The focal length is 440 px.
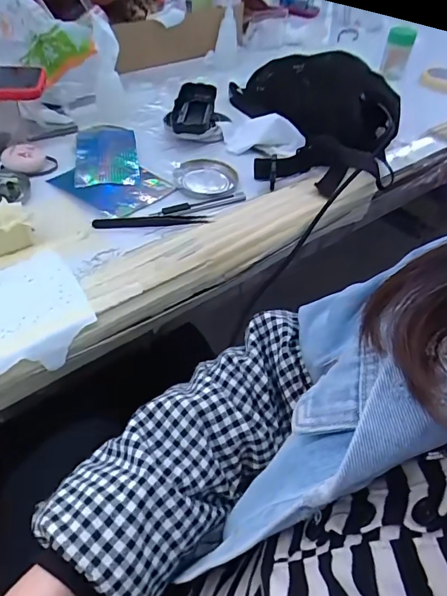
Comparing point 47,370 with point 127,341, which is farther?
point 127,341

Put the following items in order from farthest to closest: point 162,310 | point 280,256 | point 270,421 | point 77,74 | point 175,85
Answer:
point 175,85
point 77,74
point 280,256
point 162,310
point 270,421

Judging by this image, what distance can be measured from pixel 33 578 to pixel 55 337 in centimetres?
17.6

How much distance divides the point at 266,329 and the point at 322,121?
385 mm

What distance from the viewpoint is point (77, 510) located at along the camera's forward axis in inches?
10.98

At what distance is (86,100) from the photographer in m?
0.674

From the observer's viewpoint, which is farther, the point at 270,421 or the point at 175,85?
the point at 175,85

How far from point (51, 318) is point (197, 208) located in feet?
0.686

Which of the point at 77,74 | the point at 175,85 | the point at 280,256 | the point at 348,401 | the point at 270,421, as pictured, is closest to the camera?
the point at 348,401

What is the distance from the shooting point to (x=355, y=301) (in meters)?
0.319

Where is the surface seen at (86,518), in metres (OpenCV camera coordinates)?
(-0.085, 0.137, 0.274)

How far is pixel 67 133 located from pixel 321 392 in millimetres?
543

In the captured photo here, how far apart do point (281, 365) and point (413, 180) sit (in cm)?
43.6

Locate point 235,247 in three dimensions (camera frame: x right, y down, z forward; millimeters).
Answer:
(13, -54, 469)

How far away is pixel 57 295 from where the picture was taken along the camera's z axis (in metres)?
0.405

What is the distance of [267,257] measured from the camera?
49.8cm

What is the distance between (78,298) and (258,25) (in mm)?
792

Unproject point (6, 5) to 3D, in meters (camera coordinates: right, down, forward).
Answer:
(-0.261, -0.353, 0.534)

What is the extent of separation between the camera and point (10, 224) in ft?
1.368

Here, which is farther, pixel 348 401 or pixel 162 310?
pixel 162 310

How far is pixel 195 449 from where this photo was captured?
318mm

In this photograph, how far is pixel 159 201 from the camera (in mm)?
517

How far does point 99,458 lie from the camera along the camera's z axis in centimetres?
32.9
